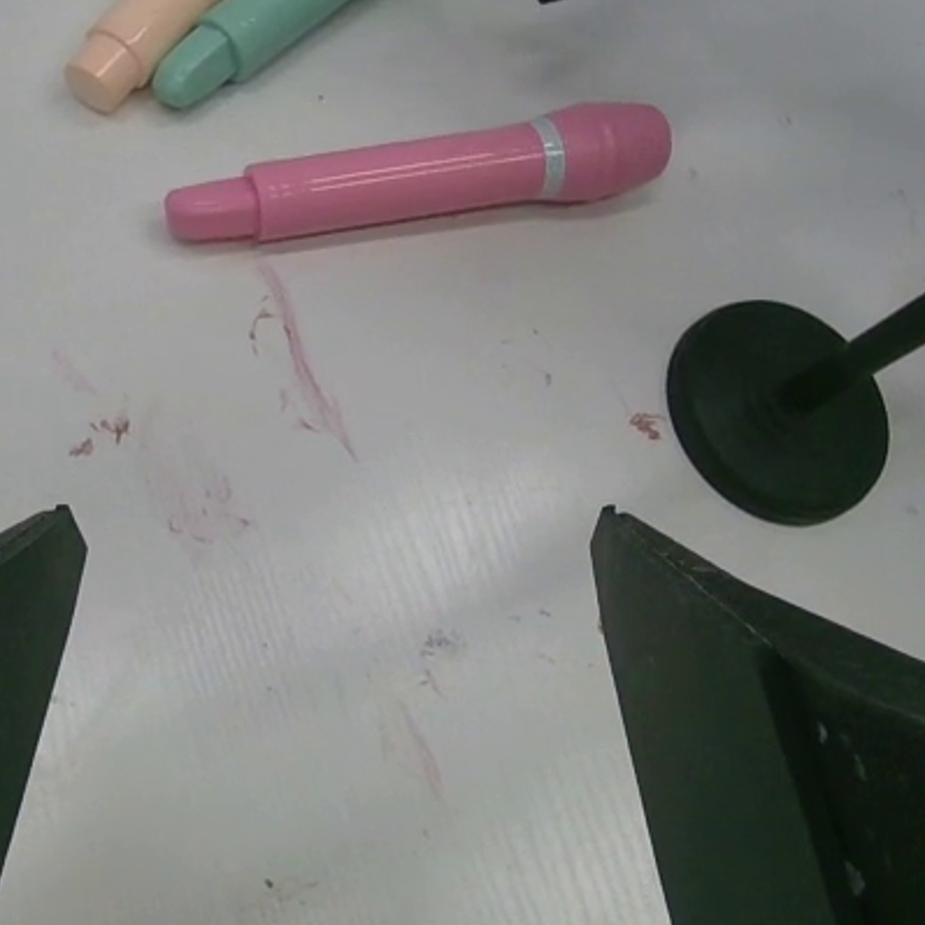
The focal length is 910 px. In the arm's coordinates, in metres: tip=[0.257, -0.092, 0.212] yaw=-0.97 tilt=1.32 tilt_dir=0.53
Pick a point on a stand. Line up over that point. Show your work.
Stand: at (777, 410)
Where the gripper would land: (227, 702)
Offset right in the picture ~ 0.238 m
Offset up in the picture ~ 0.131 m
Picture right, in the arm's axes = (cos(yaw), sin(yaw)) = (cos(-0.97), sin(-0.97)) = (0.565, -0.825)
Picture up, in the arm's axes = (-sin(yaw), cos(yaw)) = (0.825, 0.565)
Move = offset right * picture right + offset up * picture up = 0.238 * (0.565, -0.825) + 0.131 * (0.825, 0.565) = (0.243, -0.122) m
Goal = tip + move = (0.257, -0.092) + (0.243, -0.122) = (0.500, -0.214) m
Length of the move = sqrt(0.243**2 + (-0.122)**2) = 0.272 m
Lined up already (within 0.02 m)? 0.272 >= 0.02, so no
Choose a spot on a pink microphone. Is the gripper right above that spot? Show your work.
Pink microphone: at (582, 154)
Where the gripper would land: (227, 702)
Offset right in the picture ~ 0.141 m
Offset up in the picture ~ 0.237 m
Picture right, in the arm's axes = (cos(yaw), sin(yaw)) = (cos(-0.97), sin(-0.97)) = (0.565, -0.825)
Picture up, in the arm's axes = (-sin(yaw), cos(yaw)) = (0.825, 0.565)
Move = offset right * picture right + offset up * picture up = 0.141 * (0.565, -0.825) + 0.237 * (0.825, 0.565) = (0.275, 0.018) m
Goal = tip + move = (0.257, -0.092) + (0.275, 0.018) = (0.532, -0.074) m
Length of the move = sqrt(0.275**2 + 0.018**2) = 0.276 m
Lined up (within 0.02 m)? 0.276 >= 0.02, so no
